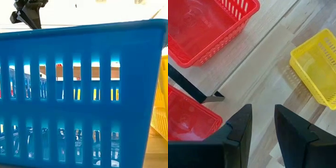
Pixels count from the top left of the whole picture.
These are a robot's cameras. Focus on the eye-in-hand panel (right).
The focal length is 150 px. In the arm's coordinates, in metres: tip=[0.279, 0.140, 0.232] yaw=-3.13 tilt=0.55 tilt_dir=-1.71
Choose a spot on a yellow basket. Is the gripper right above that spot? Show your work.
Yellow basket: pixel (328, 67)
Spot straight below the gripper: (247, 114)
Gap right in the image ≈ 0.209 m
Gap up in the image ≈ 0.117 m
Image right, in the arm's axes = (cos(yaw), sin(yaw)) = (cos(-3.13), sin(-3.13)) = (-1.000, -0.012)
Image up, in the arm's axes = (-sin(yaw), cos(yaw)) = (0.012, -1.000)
Move = gap right × image right + gap up × image up = 0.209 × (-1.000, -0.012) + 0.117 × (0.012, -1.000) = (-0.208, -0.120) m
Target = tip + move = (0.279, 0.140) + (-0.208, -0.120) = (0.071, 0.020) m
Length of the move = √((-0.208)² + (-0.120)²) = 0.240 m
Lined up (within 0.02 m)? 0.240 ≥ 0.02, so no
